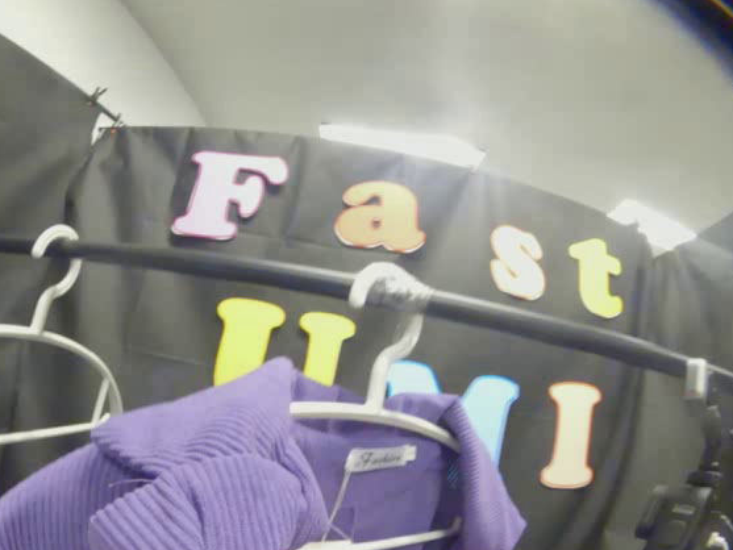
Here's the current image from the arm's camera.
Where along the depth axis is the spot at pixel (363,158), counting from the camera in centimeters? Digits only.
126.5
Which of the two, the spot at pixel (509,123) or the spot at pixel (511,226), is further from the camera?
spot at pixel (509,123)
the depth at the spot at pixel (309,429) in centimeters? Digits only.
20.7
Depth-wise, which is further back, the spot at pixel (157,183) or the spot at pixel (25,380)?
spot at pixel (157,183)
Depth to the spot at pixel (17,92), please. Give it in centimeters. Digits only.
77.8
